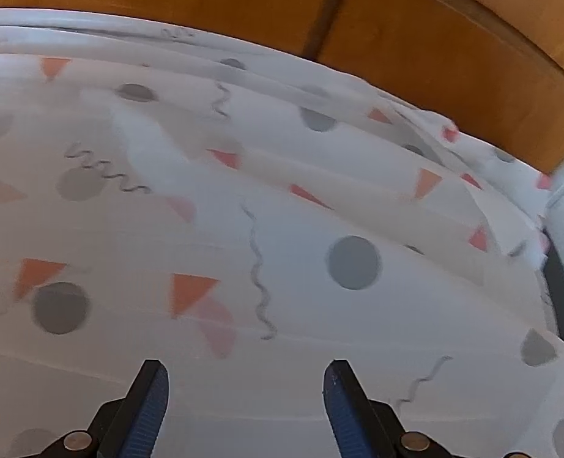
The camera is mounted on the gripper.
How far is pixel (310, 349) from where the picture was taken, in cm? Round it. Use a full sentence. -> The distance between the lens and pixel (310, 349) is 20cm.
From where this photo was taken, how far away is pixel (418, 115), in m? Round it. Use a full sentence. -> The depth of pixel (418, 115) is 0.35m.
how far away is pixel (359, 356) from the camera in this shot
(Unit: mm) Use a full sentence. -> Pixel (359, 356) appears at a camera distance of 200mm.
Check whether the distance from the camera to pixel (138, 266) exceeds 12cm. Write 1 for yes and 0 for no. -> 1
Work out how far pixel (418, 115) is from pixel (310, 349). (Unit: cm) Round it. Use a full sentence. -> Pixel (418, 115) and pixel (310, 349) are 27cm apart.
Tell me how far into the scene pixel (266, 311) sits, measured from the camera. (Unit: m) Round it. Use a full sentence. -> In camera coordinates, pixel (266, 311) has a depth of 0.20m.
